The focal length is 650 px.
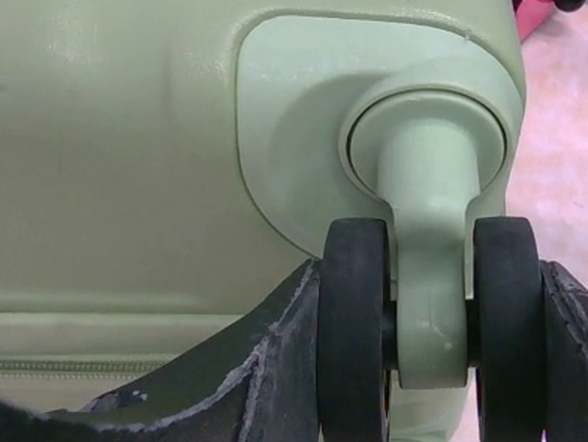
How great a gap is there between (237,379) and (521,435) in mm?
36

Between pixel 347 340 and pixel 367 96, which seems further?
pixel 367 96

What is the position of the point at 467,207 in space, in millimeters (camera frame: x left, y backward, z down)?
(-42, -151, -3)

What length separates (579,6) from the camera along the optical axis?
549 millimetres

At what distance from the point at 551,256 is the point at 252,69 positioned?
1.031 feet

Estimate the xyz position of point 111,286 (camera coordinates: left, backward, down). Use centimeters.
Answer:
(5.1, -20.3, 1.9)

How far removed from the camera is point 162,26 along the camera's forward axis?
0.516 feet

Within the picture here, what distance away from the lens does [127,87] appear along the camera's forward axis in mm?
159

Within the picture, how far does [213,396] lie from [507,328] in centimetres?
4.6

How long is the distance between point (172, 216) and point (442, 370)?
8.3 centimetres

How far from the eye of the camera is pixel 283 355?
97 mm

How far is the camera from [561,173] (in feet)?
1.49

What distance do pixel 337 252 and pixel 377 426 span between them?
0.114 ft

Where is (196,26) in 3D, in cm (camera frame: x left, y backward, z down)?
(2.2, -15.5, -4.5)

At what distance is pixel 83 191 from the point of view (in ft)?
0.58

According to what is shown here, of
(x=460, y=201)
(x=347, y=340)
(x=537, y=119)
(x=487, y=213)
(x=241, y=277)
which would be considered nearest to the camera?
(x=347, y=340)

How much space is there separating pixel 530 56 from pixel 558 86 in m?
0.04

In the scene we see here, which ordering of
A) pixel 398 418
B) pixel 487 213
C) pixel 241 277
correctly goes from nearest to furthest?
1. pixel 487 213
2. pixel 241 277
3. pixel 398 418

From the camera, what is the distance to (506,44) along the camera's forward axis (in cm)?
15.5

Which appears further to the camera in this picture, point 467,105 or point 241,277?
point 241,277

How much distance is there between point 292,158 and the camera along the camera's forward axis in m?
0.16

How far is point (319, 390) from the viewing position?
7.9 centimetres

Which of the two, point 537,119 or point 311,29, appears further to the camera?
point 537,119
